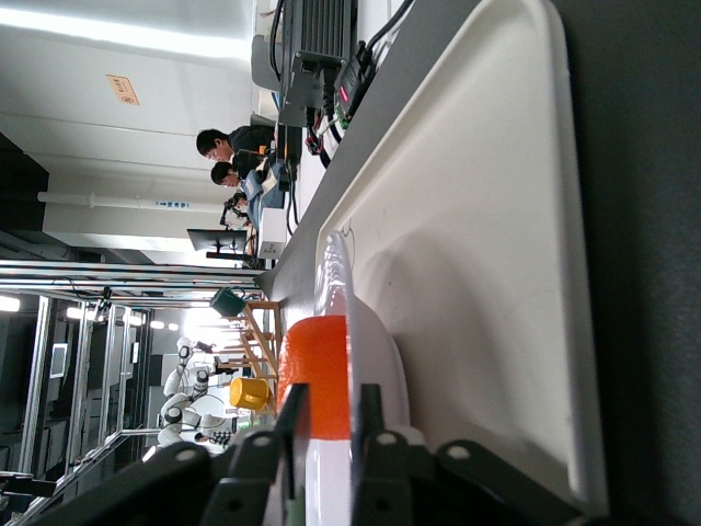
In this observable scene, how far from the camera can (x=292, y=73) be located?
19.47 inches

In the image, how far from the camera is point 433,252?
0.197 meters

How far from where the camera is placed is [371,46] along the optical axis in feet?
1.220

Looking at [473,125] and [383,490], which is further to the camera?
[473,125]

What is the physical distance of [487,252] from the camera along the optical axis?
0.149 metres

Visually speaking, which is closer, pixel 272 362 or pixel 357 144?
pixel 357 144

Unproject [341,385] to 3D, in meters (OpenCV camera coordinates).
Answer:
(-0.006, 0.057, 0.199)

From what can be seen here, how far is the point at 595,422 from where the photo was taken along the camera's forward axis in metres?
0.095

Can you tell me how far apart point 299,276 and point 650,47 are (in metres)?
0.623

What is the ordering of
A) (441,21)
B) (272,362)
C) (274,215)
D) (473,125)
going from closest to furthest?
(473,125) < (441,21) < (272,362) < (274,215)

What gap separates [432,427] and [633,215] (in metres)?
0.127

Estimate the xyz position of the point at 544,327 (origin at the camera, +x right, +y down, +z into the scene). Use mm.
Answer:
(53, 17, 117)

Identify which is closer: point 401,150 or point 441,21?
point 441,21

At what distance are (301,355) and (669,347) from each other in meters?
0.153

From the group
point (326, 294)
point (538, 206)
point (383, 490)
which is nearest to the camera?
point (383, 490)

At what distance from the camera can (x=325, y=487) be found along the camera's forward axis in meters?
0.298

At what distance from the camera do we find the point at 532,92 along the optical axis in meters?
0.130

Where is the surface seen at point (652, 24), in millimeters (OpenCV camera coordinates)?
(66, -53, 92)

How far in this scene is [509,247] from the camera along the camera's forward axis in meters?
0.136

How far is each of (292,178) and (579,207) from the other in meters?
0.914

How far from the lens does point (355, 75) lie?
0.395 meters

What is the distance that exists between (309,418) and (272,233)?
1.007 metres

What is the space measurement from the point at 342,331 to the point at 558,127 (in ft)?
0.444
